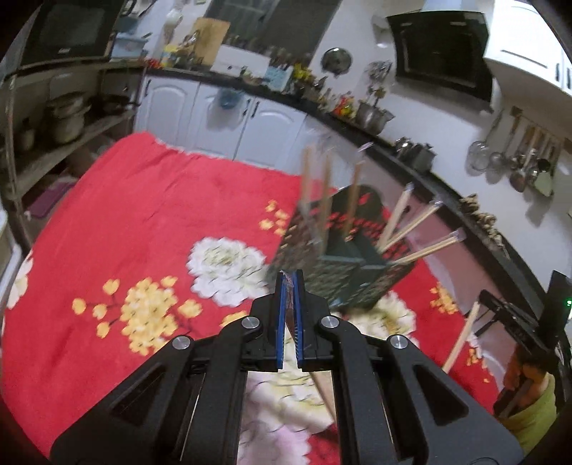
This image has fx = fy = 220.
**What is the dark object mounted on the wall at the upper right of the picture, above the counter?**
A range hood

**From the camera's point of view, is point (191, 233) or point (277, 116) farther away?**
Point (277, 116)

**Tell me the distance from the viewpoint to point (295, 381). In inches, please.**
7.4 inches

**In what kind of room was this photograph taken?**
The photograph was taken in a kitchen.

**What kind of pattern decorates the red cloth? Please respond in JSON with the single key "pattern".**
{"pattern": "floral"}

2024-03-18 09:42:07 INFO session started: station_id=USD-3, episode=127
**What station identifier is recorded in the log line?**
USD-3

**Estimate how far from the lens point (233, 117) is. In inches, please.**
55.2 inches

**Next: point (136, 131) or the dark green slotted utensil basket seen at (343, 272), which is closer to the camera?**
The dark green slotted utensil basket seen at (343, 272)

